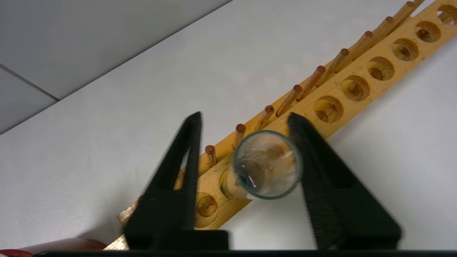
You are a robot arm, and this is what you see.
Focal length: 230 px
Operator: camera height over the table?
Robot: It's 24.7 centimetres up.
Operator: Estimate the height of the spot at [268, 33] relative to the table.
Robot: Its height is 0.0 centimetres.
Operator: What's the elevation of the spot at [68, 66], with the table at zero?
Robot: It's 3.4 centimetres up.
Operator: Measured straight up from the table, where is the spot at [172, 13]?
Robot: Its height is 3.0 centimetres.
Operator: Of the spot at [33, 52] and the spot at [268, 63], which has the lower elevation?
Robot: The spot at [268, 63] is lower.
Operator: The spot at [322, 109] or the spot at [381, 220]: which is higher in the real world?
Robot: The spot at [381, 220] is higher.
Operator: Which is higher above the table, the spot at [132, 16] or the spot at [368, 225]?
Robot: It's the spot at [368, 225].
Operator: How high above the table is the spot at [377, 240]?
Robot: It's 17.9 centimetres up.
